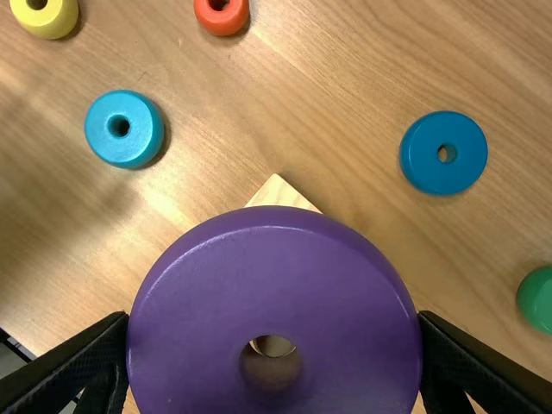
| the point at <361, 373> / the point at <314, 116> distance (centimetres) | 22.9 |
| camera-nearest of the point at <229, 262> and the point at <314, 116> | point at <229, 262> |
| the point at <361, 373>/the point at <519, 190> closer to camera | point at <361, 373> |
